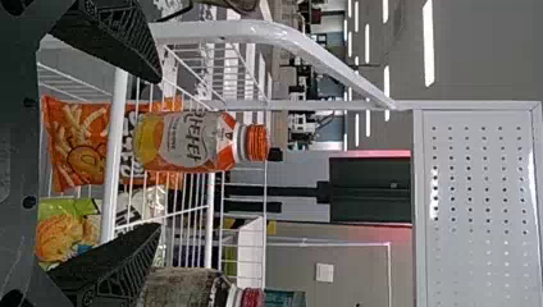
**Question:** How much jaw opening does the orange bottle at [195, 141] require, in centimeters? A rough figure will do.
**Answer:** 6

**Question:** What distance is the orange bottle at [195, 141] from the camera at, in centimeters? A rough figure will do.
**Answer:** 26

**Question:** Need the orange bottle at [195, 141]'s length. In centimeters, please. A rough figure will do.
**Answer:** 13

